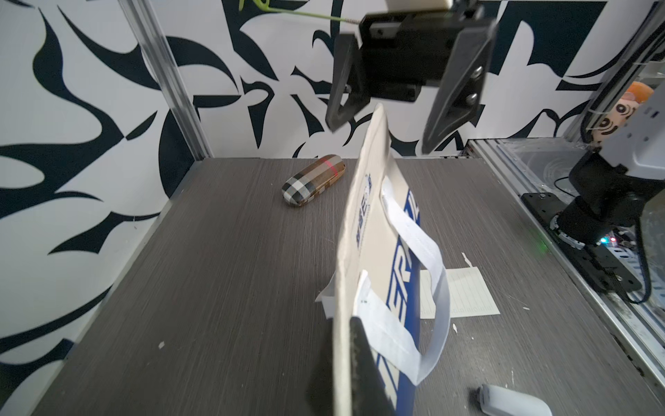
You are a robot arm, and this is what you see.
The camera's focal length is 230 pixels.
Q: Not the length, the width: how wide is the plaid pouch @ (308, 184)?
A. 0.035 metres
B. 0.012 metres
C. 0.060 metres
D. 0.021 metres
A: C.
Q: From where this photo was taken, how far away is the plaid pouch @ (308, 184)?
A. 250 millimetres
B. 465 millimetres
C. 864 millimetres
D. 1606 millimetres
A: B.
